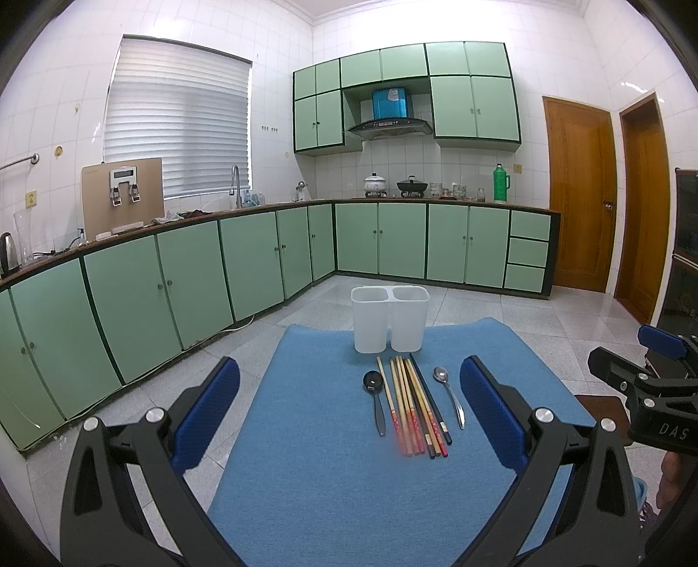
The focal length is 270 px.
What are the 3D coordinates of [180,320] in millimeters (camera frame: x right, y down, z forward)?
(-920, 188, 1235)

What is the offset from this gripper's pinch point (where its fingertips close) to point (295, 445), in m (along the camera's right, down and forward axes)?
(-0.074, 0.177, 0.175)

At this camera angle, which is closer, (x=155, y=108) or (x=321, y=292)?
(x=155, y=108)

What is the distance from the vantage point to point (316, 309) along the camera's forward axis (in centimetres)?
195.3

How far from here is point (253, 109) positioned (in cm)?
200.7

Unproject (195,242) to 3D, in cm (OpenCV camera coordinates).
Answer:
(-84.6, -23.8, 127.6)

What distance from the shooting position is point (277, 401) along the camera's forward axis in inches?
15.32

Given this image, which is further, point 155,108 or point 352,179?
point 352,179

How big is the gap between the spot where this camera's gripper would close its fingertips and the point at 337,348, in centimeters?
42.4

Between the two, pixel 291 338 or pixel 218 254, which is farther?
pixel 218 254

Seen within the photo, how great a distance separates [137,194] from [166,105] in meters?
0.85

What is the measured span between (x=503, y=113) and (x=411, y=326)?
222.9cm

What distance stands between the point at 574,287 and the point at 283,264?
2900 mm

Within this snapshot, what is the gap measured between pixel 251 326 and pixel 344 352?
4.421 feet

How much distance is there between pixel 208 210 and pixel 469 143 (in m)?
2.31

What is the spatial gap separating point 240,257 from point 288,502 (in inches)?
60.97

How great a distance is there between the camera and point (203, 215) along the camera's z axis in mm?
1313

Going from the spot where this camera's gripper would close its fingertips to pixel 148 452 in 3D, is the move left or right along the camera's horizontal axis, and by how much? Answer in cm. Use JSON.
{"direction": "left", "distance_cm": 5.4}

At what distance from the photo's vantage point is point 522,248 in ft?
6.12

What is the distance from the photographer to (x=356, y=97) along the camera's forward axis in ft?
7.90

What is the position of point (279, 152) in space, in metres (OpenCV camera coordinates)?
(-0.735, -1.372, 2.450)

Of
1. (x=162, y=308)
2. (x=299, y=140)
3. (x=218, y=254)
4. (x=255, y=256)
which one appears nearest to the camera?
(x=162, y=308)

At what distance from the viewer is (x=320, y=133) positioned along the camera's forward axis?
2438 mm

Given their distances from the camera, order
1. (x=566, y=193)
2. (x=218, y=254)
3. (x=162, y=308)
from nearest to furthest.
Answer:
(x=162, y=308)
(x=218, y=254)
(x=566, y=193)

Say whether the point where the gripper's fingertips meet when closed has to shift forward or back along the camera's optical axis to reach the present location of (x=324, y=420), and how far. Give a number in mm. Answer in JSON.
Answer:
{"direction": "forward", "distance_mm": 222}

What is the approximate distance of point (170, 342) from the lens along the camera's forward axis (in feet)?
3.87

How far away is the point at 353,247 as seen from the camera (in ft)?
8.49
